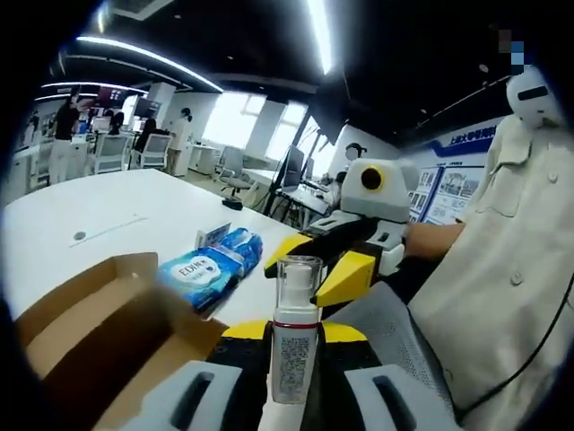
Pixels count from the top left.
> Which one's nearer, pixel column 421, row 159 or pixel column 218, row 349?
Pixel column 218, row 349
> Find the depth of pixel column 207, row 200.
758 mm
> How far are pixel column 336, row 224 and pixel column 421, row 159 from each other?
3344 mm
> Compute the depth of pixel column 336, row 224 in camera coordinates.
178 mm
